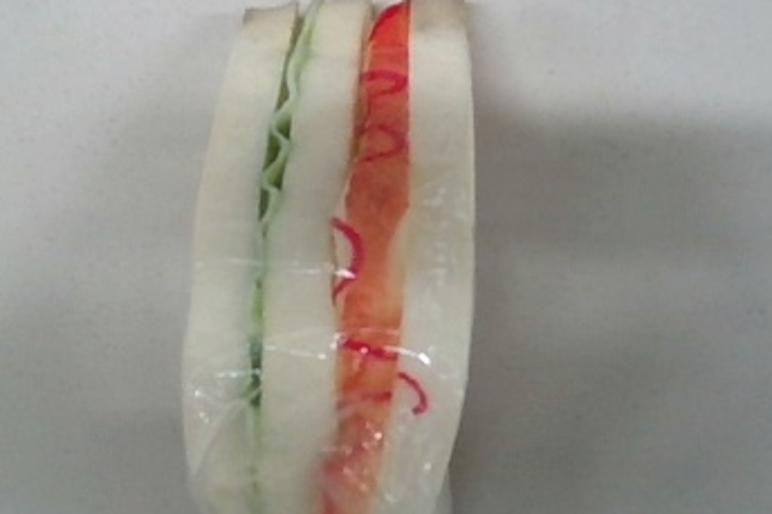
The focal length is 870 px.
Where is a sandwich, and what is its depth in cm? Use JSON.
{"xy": [331, 274], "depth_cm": 13.0}
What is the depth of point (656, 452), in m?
0.23
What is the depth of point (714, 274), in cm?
21.2
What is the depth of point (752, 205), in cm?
20.6
